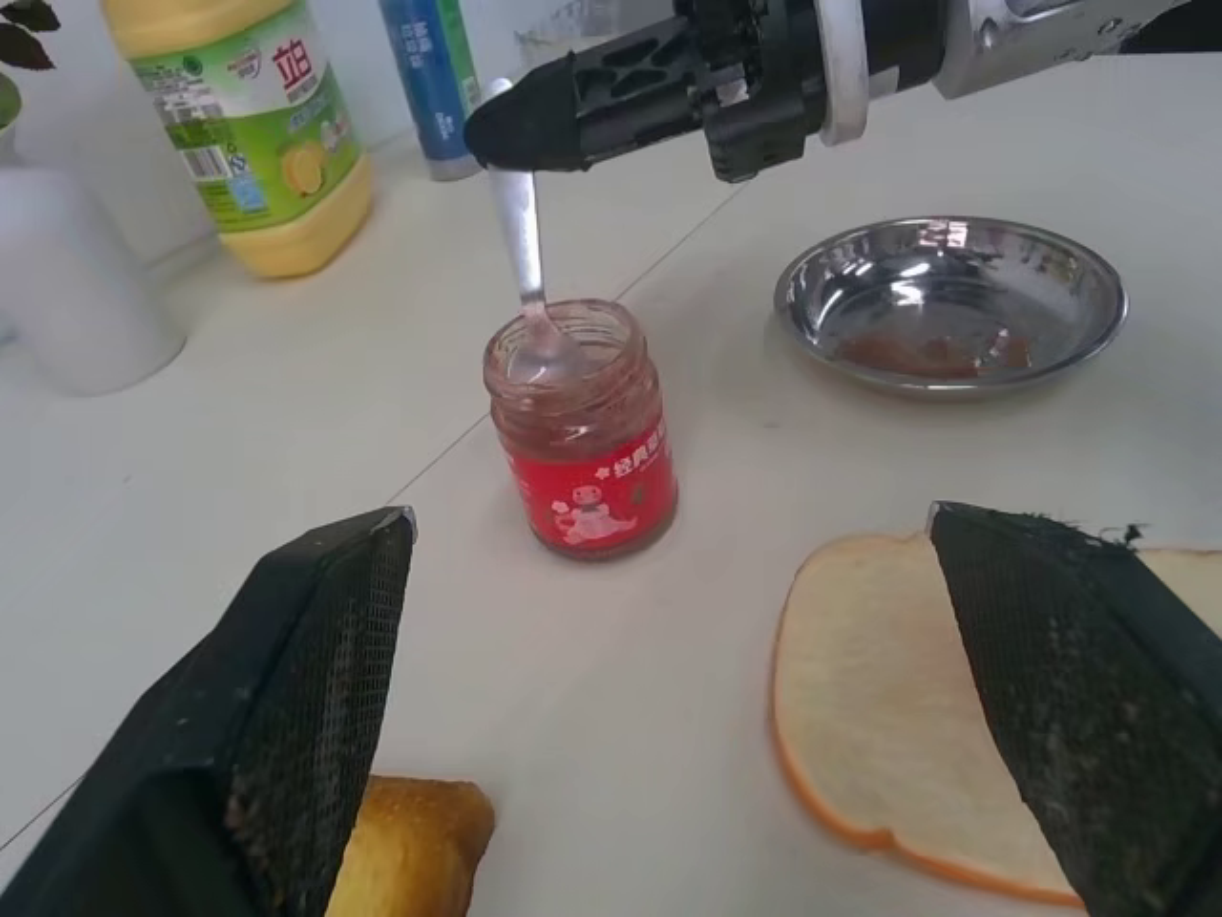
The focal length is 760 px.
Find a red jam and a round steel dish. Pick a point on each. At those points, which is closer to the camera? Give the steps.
Red jam: pixel (596, 493), depth ≈ 24.6 cm
Round steel dish: pixel (949, 300), depth ≈ 34.9 cm
Depths: 24.6 < 34.9
Answer: red jam
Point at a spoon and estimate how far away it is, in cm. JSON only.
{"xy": [520, 249], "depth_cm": 23.9}
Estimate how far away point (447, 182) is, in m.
0.600
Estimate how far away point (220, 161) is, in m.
0.449
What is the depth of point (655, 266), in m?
0.432
